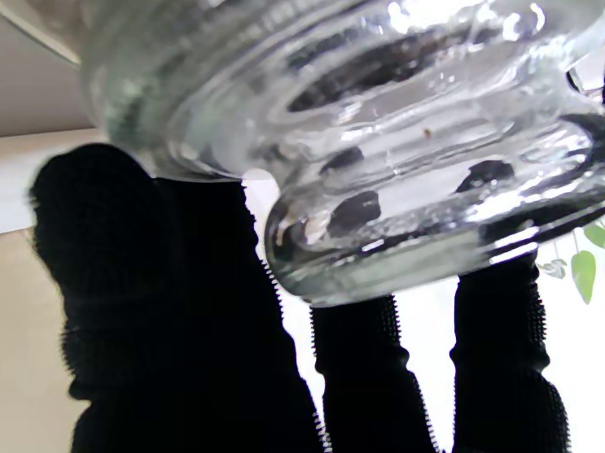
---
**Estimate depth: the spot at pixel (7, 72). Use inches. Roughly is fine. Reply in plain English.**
In camera coordinates, the spot at pixel (7, 72) has a depth of 11 inches.

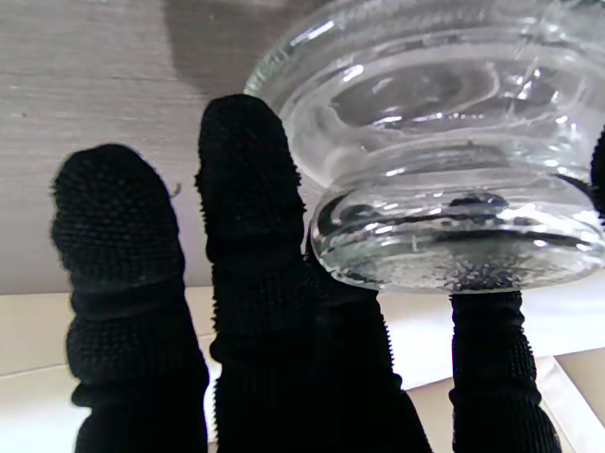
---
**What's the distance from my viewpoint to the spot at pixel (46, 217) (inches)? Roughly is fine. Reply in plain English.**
Relative to the camera, the spot at pixel (46, 217) sits at a depth of 8 inches.

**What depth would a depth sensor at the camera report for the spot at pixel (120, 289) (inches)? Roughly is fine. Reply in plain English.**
The camera depth at the spot at pixel (120, 289) is 3 inches.

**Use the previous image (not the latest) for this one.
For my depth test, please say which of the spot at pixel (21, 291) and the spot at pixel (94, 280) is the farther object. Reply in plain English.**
From the camera's viewpoint, the farther of the spot at pixel (21, 291) and the spot at pixel (94, 280) is the spot at pixel (21, 291).

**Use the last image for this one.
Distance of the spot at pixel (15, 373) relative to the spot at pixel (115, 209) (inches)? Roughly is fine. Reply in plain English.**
The spot at pixel (115, 209) and the spot at pixel (15, 373) sit about 13 inches from each other.

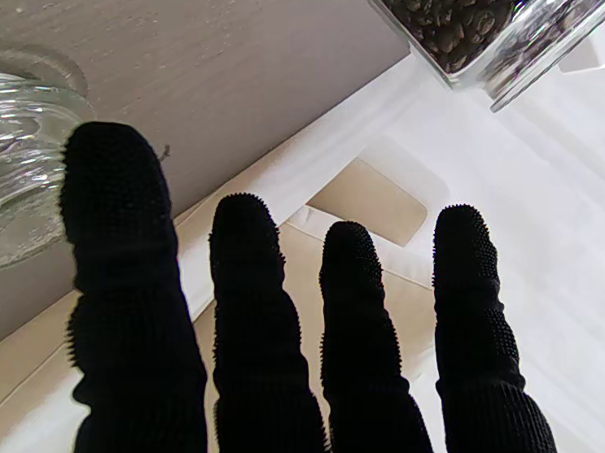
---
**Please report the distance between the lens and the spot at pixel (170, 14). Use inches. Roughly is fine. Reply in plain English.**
The distance between the lens and the spot at pixel (170, 14) is 9 inches.

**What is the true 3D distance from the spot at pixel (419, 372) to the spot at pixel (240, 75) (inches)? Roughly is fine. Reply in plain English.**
The distance of the spot at pixel (419, 372) from the spot at pixel (240, 75) is about 13 inches.

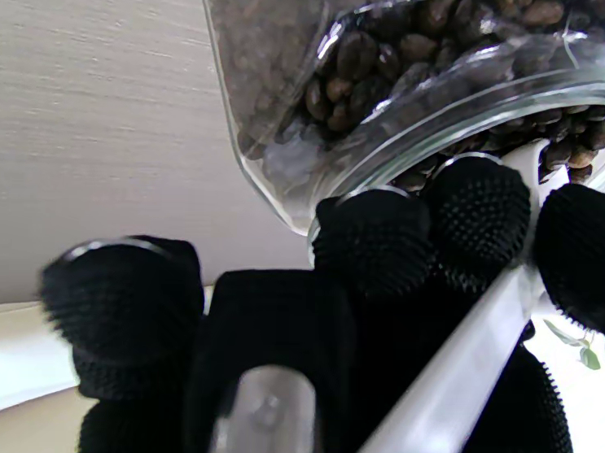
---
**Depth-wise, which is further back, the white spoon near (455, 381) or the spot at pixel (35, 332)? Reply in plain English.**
Of the white spoon near (455, 381) and the spot at pixel (35, 332), the more distant from the viewpoint is the spot at pixel (35, 332).

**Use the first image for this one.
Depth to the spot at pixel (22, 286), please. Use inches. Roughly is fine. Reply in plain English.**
The spot at pixel (22, 286) sits 13 inches from the camera.

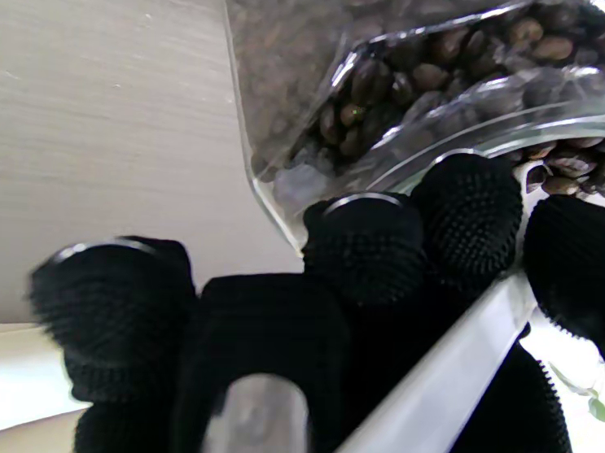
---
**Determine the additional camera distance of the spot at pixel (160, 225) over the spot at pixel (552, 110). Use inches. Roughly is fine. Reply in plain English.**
The spot at pixel (160, 225) sits deeper in the scene than the spot at pixel (552, 110), by 9 inches.

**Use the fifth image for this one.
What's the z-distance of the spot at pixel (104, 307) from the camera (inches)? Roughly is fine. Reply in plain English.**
The camera sees the spot at pixel (104, 307) at a depth of 3 inches.

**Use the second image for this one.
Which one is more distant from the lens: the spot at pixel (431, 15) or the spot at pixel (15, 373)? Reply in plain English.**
Measured from the camera, the farther of the spot at pixel (431, 15) and the spot at pixel (15, 373) is the spot at pixel (15, 373).

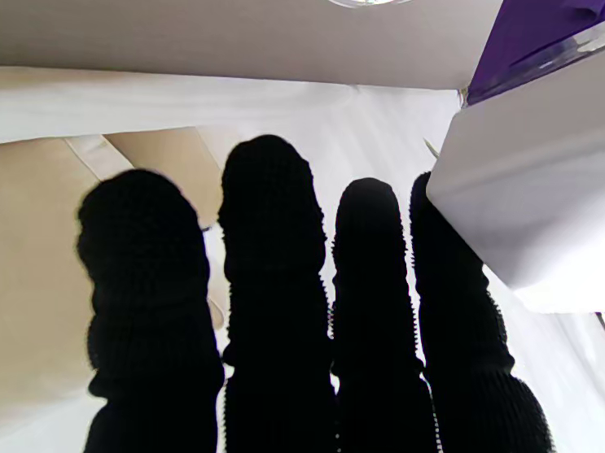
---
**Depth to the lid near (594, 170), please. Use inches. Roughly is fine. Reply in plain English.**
The lid near (594, 170) lies at roughly 3 inches from the camera.

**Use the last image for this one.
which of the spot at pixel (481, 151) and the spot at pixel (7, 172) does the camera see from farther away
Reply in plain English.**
Checking the spot at pixel (481, 151) against the spot at pixel (7, 172), the farther from the camera turns out to be the spot at pixel (7, 172).

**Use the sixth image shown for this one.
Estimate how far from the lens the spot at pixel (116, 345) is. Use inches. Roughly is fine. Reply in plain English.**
From the lens, the spot at pixel (116, 345) is about 3 inches away.

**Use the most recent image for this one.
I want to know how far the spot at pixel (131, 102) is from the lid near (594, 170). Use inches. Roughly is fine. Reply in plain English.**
The lid near (594, 170) lies at a distance from the spot at pixel (131, 102) of about 18 inches.

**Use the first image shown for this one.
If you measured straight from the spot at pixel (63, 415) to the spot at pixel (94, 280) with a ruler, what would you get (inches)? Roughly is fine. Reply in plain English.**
Between the spot at pixel (63, 415) and the spot at pixel (94, 280), the distance is 12 inches.

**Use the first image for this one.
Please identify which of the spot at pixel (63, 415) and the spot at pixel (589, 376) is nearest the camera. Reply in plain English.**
The nearer to the camera, of the spot at pixel (63, 415) and the spot at pixel (589, 376), is the spot at pixel (63, 415).

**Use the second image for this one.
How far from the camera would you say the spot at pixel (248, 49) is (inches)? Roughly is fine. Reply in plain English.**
The image puts the spot at pixel (248, 49) at a depth of 4 inches.

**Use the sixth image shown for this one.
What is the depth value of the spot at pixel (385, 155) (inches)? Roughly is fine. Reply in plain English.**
The spot at pixel (385, 155) lies at roughly 27 inches from the camera.

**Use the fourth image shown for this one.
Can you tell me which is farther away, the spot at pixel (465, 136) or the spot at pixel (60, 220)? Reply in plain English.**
Seen from the camera, of the spot at pixel (465, 136) and the spot at pixel (60, 220) the further one is the spot at pixel (60, 220).

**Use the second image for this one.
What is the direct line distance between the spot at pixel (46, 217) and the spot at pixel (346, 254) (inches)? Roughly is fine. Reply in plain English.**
Measured in 3D, the distance from the spot at pixel (46, 217) to the spot at pixel (346, 254) is 6 inches.

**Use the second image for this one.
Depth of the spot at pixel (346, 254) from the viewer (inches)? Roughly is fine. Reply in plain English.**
Relative to the camera, the spot at pixel (346, 254) sits at a depth of 4 inches.

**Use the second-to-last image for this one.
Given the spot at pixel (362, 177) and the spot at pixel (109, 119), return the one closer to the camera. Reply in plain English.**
From the camera's viewpoint, the closer of the spot at pixel (362, 177) and the spot at pixel (109, 119) is the spot at pixel (362, 177).

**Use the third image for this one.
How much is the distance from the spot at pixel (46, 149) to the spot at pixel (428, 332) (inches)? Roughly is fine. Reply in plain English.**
Going straight from the spot at pixel (46, 149) to the spot at pixel (428, 332) covers 16 inches.

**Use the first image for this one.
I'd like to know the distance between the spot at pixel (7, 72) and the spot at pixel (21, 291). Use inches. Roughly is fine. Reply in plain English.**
The spot at pixel (21, 291) lies at a distance from the spot at pixel (7, 72) of about 6 inches.

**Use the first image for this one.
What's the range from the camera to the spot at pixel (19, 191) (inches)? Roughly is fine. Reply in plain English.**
The distance between the lens and the spot at pixel (19, 191) is 13 inches.

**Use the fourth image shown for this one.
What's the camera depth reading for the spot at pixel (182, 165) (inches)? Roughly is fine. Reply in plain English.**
The range from the camera to the spot at pixel (182, 165) is 11 inches.

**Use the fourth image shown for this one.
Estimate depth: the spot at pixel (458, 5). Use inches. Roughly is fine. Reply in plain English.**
The distance between the lens and the spot at pixel (458, 5) is 3 inches.

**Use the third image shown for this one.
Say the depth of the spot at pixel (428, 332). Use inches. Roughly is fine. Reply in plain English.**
The spot at pixel (428, 332) sits 19 inches from the camera.

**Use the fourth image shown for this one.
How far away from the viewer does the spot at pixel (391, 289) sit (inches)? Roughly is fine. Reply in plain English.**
The image puts the spot at pixel (391, 289) at a depth of 3 inches.

